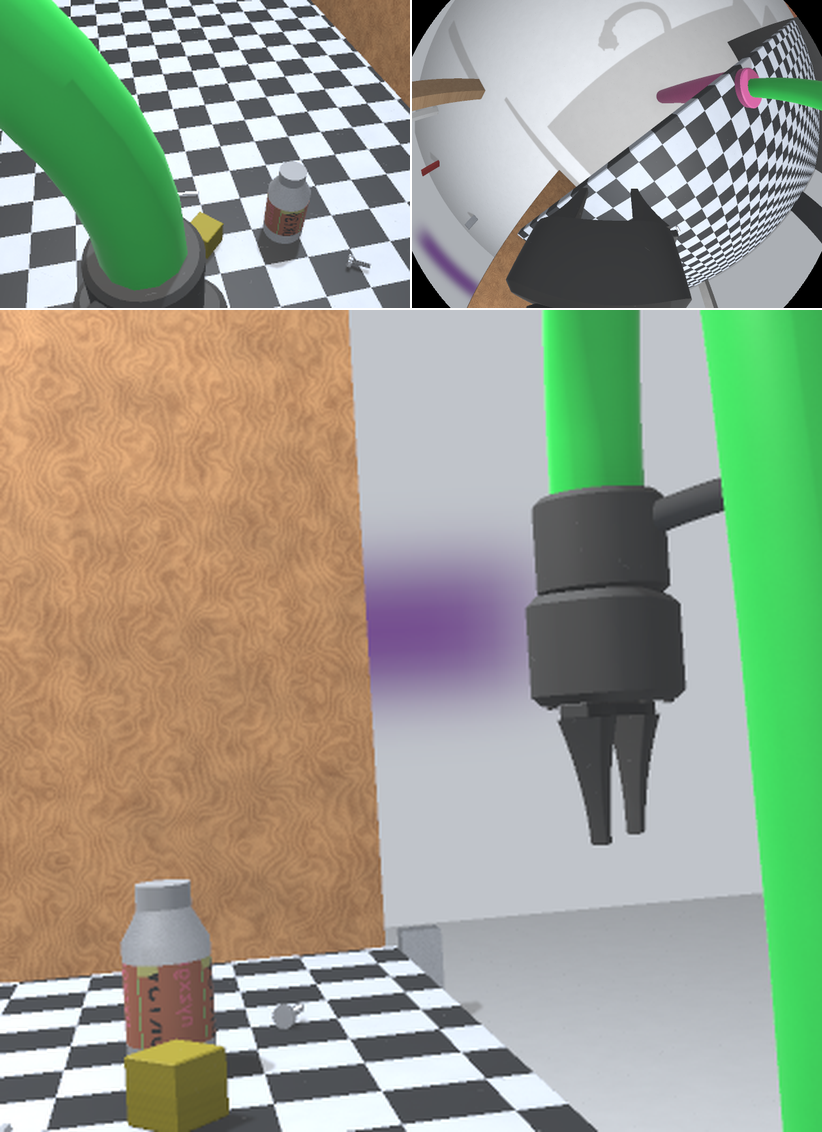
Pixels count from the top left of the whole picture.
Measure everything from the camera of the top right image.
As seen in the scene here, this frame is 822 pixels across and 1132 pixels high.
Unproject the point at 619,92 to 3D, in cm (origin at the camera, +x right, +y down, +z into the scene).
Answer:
(1.4, -38.6, 83.3)

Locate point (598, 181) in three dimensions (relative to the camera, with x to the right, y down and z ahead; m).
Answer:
(-0.037, 0.053, 0.269)

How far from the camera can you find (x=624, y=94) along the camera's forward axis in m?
0.837

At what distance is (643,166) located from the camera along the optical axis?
257 mm

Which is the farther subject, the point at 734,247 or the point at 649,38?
the point at 649,38

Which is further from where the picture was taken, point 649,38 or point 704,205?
point 649,38

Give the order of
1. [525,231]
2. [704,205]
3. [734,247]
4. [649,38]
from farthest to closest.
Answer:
[649,38] > [734,247] > [525,231] > [704,205]

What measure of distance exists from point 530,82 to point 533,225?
93.9 cm

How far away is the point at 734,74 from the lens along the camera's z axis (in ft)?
0.613

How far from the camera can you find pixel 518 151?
3.202 feet

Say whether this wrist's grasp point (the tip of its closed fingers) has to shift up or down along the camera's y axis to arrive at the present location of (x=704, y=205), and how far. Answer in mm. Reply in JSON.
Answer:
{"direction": "down", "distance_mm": 93}

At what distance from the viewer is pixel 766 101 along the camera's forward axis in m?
0.195

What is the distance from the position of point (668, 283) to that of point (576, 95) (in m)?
0.956

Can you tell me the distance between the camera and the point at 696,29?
635 mm

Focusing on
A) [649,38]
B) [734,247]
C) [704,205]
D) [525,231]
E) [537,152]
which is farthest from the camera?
[537,152]

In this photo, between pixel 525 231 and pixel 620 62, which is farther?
pixel 620 62

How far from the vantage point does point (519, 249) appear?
1.296 ft

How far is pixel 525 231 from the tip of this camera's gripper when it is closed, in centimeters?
41.8

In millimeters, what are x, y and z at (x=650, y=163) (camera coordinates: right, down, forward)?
(62, 17, 254)

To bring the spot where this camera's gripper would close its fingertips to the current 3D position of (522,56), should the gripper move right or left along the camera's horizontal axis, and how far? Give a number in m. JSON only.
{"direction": "left", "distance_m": 0.716}

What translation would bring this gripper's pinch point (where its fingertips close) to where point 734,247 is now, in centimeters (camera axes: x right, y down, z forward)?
(56.0, 40.5, 26.6)

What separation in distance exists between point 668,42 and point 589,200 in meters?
1.024

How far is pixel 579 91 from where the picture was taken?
831mm

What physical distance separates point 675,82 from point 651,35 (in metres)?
0.376

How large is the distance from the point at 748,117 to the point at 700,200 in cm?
23.0

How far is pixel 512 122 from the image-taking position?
2.936ft

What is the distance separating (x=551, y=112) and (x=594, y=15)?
77.3 centimetres
